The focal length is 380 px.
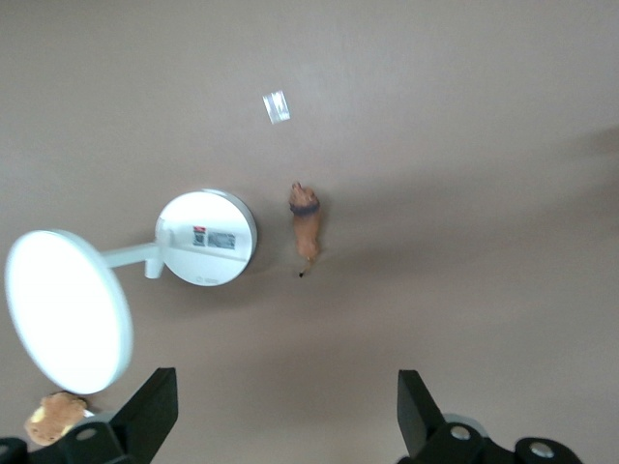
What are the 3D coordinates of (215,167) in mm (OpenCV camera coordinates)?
(-120, -85, 462)

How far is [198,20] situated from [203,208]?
212 millimetres

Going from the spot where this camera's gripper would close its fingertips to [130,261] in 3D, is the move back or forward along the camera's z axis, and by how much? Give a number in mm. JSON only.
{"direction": "forward", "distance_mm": 168}

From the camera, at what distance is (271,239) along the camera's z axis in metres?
0.48

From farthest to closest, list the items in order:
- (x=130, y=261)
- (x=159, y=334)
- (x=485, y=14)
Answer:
(x=159, y=334), (x=485, y=14), (x=130, y=261)

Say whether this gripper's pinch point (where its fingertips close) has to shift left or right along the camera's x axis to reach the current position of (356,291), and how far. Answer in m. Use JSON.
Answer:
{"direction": "right", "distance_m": 0.069}

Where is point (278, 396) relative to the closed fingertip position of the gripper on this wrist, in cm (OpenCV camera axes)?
(-4.0, 17.1, 37.7)

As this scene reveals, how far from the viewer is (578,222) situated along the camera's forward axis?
1.533ft

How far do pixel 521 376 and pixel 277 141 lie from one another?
1.526 feet

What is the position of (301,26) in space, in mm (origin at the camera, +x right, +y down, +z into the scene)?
(-13, -237, 420)

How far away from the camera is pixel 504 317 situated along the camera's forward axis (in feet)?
1.65

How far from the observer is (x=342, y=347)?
519 millimetres

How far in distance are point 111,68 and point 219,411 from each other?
0.48m

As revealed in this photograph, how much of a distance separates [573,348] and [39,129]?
2.467 feet

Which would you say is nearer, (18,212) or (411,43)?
(411,43)

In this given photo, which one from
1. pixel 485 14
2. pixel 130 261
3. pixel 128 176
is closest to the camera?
pixel 130 261

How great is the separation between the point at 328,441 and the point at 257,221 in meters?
0.35

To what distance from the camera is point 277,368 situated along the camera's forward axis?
530 millimetres

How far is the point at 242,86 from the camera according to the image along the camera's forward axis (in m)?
0.44

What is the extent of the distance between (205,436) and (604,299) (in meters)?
0.59

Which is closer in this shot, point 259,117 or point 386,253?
point 259,117

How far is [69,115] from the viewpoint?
451 mm

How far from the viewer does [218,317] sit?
0.51 metres

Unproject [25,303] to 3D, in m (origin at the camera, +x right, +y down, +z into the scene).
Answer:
(-0.206, 0.048, 0.267)

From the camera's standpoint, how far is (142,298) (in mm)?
509

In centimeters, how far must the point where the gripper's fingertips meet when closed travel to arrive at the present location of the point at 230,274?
31.0

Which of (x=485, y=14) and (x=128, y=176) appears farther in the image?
(x=128, y=176)
